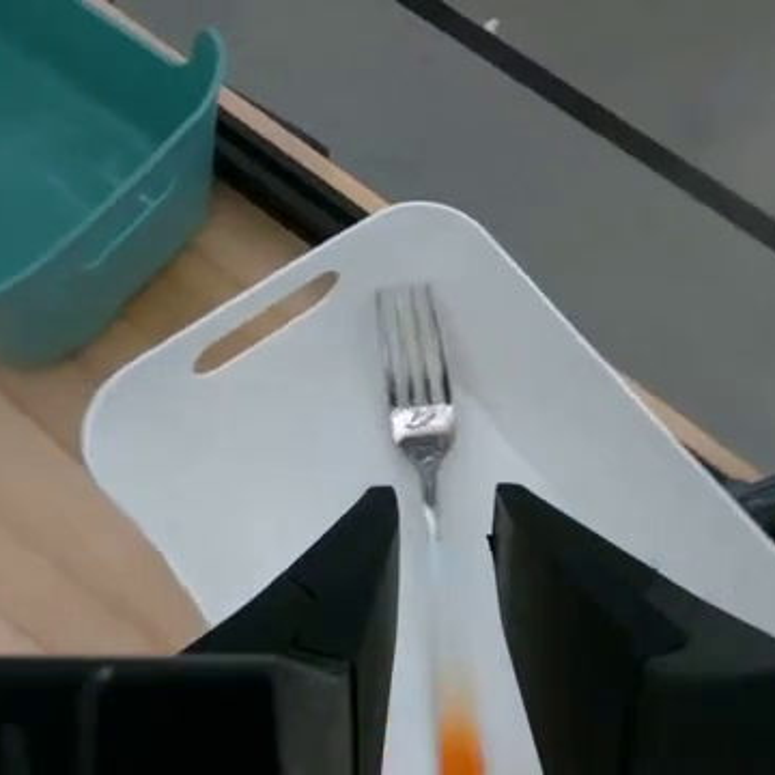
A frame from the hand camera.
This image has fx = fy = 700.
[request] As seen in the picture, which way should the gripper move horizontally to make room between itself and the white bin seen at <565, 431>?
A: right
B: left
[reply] B
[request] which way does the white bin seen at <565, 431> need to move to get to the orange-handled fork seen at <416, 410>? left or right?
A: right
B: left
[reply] B
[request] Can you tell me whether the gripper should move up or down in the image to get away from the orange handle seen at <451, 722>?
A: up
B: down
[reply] A
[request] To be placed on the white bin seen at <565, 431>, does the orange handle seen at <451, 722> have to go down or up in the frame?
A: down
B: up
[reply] B
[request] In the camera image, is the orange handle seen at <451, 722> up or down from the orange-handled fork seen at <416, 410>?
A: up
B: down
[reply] B
